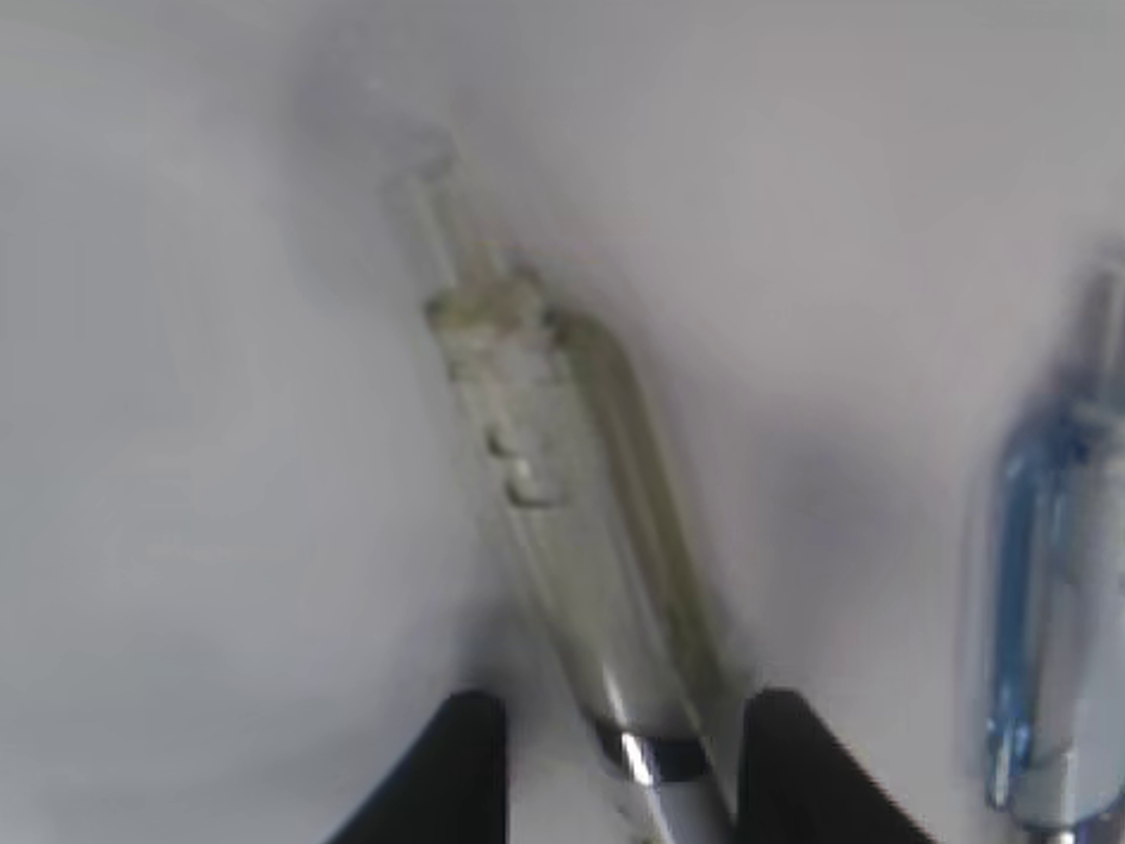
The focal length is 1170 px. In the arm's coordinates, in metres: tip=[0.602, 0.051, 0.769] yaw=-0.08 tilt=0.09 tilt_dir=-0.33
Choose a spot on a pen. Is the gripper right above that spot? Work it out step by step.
Pen: at (1092, 482)
Spot straight below the gripper: (625, 777)
Error right in the image ~ 0.045 m
Error up in the image ~ 0.031 m
Image right, in the arm's axes = (cos(yaw), sin(yaw)) = (cos(-0.08), sin(-0.08)) = (0.997, -0.080)
Image up, in the arm's axes = (-sin(yaw), cos(yaw)) = (0.080, 0.997)
Move = error right * image right + error up * image up = 0.045 * (0.997, -0.080) + 0.031 * (0.080, 0.997) = (0.047, 0.027) m
Goal = tip + move = (0.602, 0.051) + (0.047, 0.027) = (0.649, 0.078) m
Distance to move = sqrt(0.047**2 + 0.027**2) = 0.054 m
Lined up (within 0.02 m)? 0.054 >= 0.02, so no
